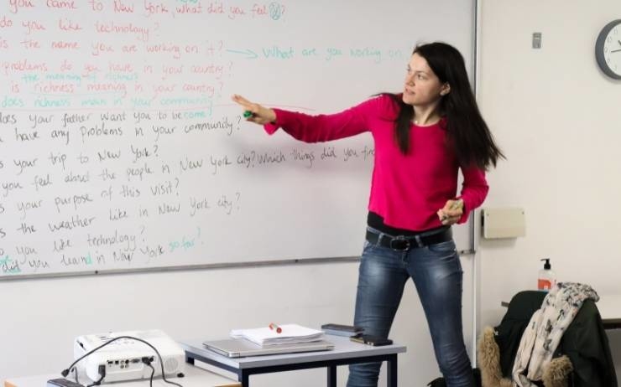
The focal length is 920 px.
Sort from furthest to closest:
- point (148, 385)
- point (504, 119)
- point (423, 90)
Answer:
point (504, 119)
point (423, 90)
point (148, 385)

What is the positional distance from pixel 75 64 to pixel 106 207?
57cm

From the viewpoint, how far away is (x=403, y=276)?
11.9ft

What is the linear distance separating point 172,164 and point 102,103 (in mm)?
373

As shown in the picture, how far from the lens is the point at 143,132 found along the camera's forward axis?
3.70 m

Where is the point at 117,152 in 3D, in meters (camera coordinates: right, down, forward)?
(-0.77, -0.16, 3.66)

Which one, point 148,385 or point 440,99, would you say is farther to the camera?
point 440,99

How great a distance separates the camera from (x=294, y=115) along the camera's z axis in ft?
12.1

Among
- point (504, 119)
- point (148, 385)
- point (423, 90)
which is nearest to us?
point (148, 385)

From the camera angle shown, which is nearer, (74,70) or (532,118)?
(74,70)

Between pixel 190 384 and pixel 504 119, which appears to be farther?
pixel 504 119

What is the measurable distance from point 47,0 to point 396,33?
154 cm

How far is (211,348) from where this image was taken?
108 inches

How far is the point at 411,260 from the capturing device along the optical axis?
356 cm

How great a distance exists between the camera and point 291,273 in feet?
13.3

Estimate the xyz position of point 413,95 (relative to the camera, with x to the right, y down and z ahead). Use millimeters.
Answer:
(397, -381, 3561)

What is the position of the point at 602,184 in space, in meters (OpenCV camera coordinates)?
(1.49, -0.04, 4.70)

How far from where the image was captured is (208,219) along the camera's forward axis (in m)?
3.84

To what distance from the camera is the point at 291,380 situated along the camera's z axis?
4.11 meters

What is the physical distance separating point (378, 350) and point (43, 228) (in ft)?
4.91

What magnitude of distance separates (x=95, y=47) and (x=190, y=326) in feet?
3.97

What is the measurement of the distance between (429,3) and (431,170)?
1.03m

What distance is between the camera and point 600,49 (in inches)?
182
